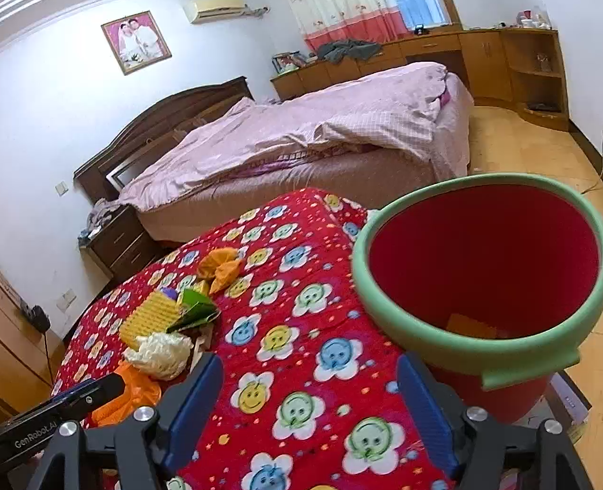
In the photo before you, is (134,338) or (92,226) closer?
(134,338)

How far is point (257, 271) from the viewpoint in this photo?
1.105ft

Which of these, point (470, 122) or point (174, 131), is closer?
point (470, 122)

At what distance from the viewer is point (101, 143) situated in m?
1.820

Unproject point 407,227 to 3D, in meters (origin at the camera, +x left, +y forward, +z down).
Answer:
(-0.122, 0.321, -0.022)

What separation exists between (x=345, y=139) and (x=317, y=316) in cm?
68.2

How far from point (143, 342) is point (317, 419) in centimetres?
19.7

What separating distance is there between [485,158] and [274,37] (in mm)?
3200

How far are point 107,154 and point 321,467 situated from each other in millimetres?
2454

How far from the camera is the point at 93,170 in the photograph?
176.3cm

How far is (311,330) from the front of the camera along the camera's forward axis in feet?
0.766

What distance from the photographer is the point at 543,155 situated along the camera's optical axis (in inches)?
49.25

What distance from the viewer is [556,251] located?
0.226m

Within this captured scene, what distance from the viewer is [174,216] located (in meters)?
1.517

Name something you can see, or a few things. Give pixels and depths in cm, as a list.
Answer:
- red bucket (493, 267): 32.4 cm

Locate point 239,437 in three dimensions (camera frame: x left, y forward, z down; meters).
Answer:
(0.047, 0.175, 0.139)

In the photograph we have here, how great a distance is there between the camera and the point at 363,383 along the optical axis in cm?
17.6

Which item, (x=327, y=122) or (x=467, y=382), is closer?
(x=467, y=382)
